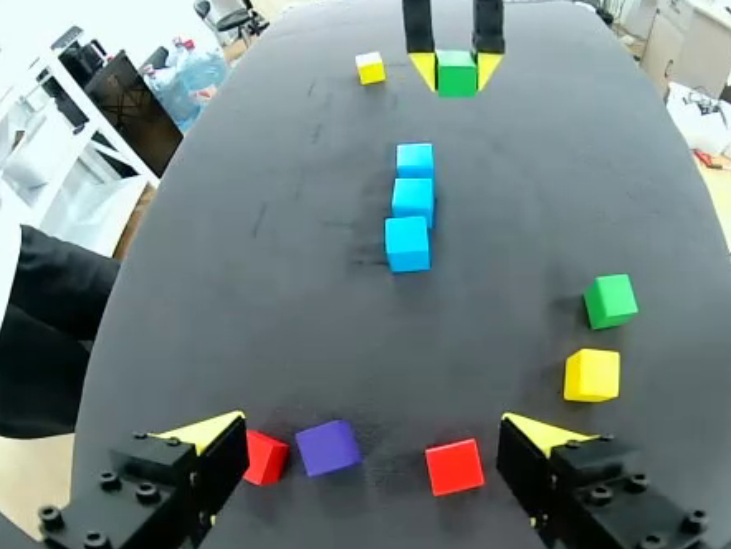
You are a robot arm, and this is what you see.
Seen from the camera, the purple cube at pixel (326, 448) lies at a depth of 19.3 cm.
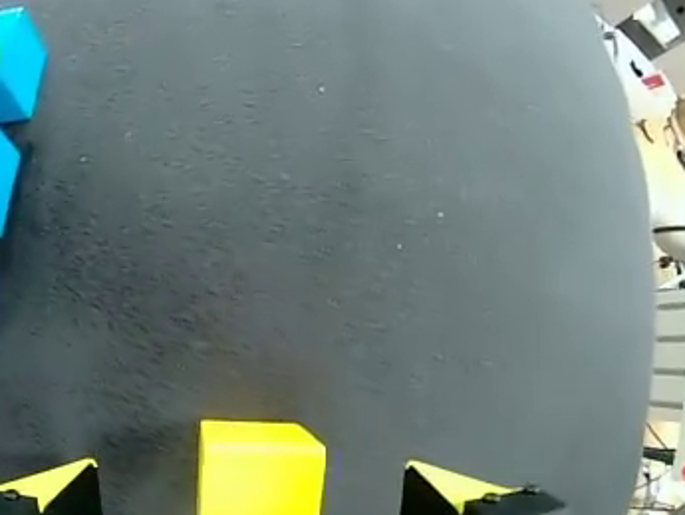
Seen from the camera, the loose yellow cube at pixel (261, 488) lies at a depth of 7.8 cm.
